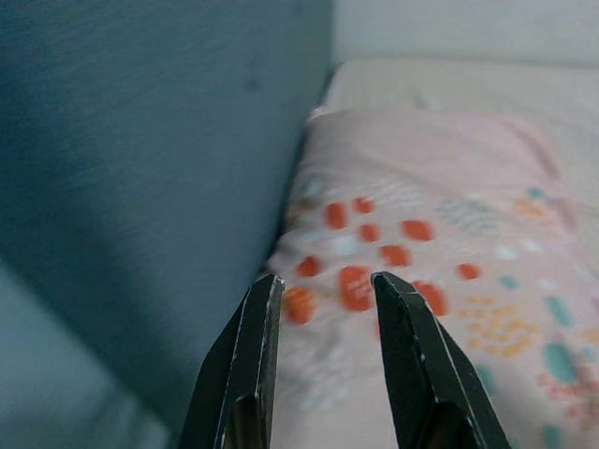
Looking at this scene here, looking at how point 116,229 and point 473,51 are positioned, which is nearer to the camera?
point 116,229

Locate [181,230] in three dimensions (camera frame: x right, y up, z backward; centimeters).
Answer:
(-7.2, -0.3, -22.7)

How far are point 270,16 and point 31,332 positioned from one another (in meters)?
0.325

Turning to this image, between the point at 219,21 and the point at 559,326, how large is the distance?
35.4 cm

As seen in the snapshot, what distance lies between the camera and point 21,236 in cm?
17.7

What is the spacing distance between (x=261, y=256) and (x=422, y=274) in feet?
0.558

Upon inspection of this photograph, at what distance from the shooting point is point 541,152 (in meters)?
0.540

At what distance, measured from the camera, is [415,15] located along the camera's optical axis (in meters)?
0.861

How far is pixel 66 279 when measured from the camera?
0.201 meters

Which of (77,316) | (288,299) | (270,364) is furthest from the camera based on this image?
(288,299)

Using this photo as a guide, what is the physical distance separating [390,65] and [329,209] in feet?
2.073

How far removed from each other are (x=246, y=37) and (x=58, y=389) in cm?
29.4

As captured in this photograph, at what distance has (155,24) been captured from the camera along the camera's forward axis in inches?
7.08

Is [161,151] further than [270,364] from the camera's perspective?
Yes

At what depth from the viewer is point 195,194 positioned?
0.241 metres

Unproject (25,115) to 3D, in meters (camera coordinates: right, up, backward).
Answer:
(-0.092, 0.037, -0.127)

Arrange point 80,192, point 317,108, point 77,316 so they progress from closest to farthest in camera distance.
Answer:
point 80,192
point 77,316
point 317,108

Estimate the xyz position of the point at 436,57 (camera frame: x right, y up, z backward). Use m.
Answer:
(0.321, 0.402, -0.914)

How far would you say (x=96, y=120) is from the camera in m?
0.149

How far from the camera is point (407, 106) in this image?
791 mm

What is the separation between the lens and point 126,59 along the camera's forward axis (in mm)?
162

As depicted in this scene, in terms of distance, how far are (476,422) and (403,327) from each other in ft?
0.083

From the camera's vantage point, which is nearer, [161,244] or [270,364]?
[270,364]
